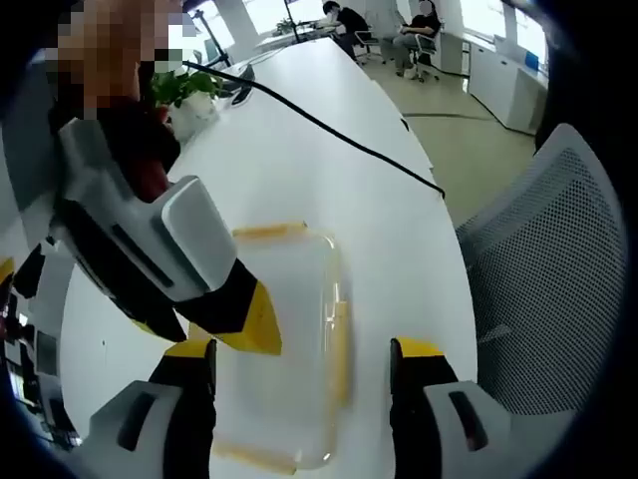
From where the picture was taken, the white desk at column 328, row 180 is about 267 mm away.
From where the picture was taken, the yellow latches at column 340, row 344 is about 174 mm away.
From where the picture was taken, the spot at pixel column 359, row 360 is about 163 mm away.
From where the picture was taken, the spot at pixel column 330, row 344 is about 175 mm away.
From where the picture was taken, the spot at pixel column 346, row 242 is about 220 mm away.
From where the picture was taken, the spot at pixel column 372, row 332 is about 172 mm away.
